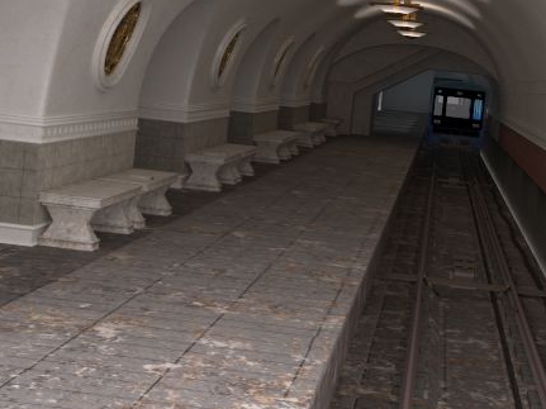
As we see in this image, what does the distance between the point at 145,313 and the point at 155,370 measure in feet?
4.99

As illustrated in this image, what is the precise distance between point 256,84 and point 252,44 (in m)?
0.83

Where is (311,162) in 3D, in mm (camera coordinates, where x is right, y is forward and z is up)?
(802, 23751, 882)

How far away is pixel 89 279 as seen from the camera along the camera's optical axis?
9587mm

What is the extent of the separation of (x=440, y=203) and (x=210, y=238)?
56.0 feet

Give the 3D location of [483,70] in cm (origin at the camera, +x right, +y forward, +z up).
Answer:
(692, 3646, 440)

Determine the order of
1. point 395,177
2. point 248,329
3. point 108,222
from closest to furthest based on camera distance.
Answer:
point 248,329, point 108,222, point 395,177

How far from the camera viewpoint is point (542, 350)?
13.0 meters

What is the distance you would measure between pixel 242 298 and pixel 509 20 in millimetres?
11915

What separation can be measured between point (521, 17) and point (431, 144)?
25590 millimetres

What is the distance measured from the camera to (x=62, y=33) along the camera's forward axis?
10.6 m

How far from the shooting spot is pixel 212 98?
60.0ft

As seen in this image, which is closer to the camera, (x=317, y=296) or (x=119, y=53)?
(x=317, y=296)

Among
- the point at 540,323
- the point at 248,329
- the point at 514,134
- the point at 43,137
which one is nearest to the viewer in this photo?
the point at 248,329

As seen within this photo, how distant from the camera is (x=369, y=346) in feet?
41.0

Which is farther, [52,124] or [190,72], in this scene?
[190,72]

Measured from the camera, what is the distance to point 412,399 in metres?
10.2

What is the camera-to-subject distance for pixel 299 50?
91.6 ft

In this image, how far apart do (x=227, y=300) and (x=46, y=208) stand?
2769mm

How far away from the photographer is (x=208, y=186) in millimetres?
16815

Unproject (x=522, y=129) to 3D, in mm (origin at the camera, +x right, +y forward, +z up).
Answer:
(5588, 24857, 1658)

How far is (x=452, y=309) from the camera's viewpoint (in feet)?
50.9
